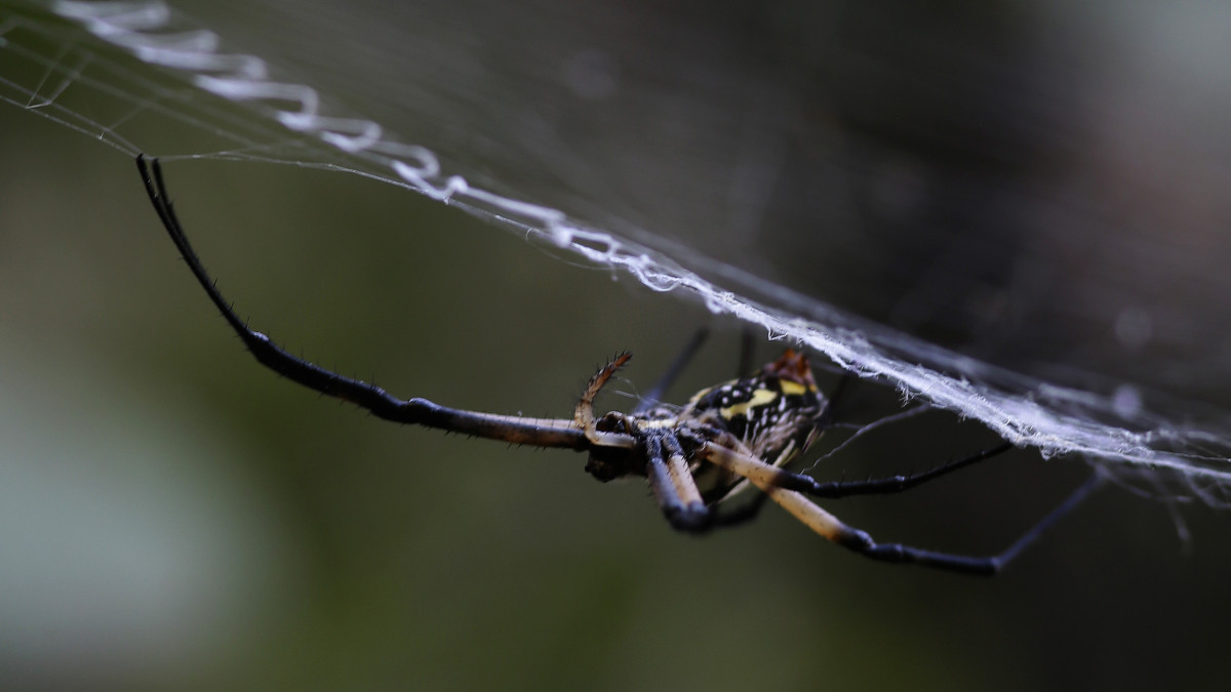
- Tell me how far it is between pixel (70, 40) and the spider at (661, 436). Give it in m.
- ~0.08 metres
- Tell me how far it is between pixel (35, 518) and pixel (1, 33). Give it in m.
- ~0.05 metres
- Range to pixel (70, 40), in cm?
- ~9 centimetres
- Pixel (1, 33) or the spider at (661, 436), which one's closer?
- the spider at (661, 436)
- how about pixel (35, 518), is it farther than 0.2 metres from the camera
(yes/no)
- no
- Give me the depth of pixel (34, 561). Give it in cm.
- ~8 centimetres
